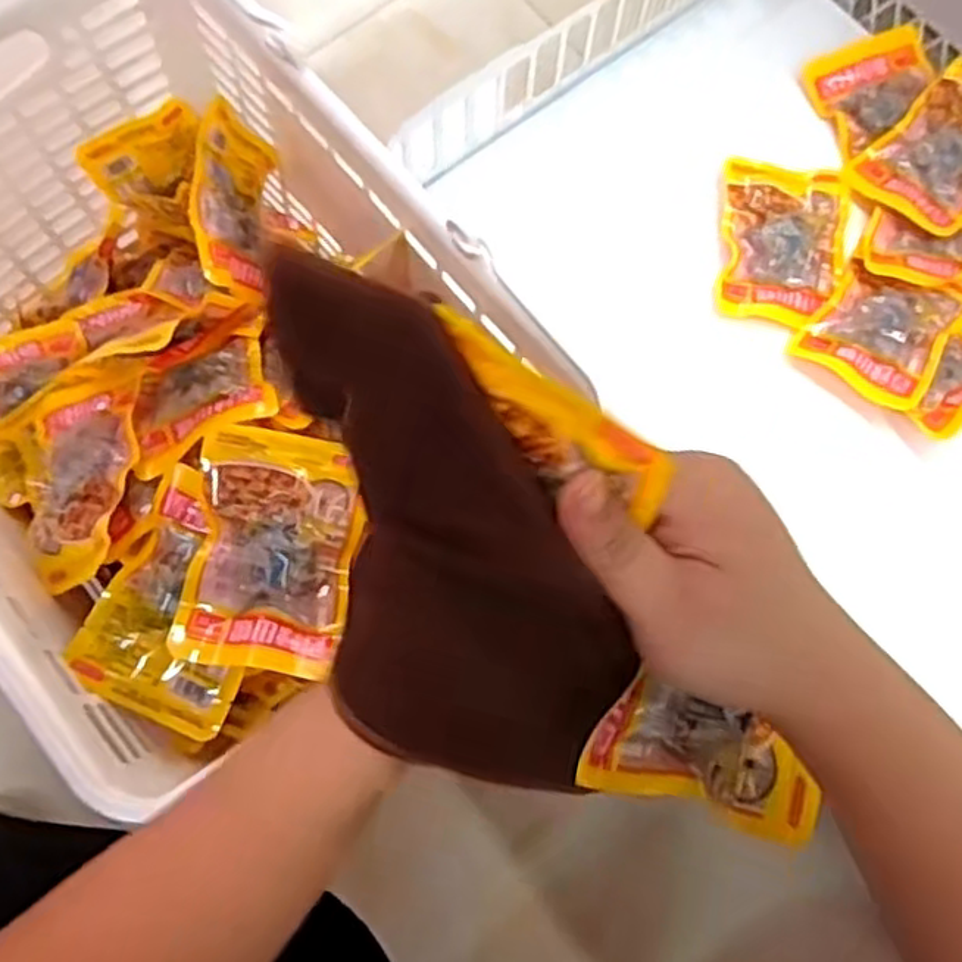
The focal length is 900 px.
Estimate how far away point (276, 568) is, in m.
0.44
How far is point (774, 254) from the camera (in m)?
0.59
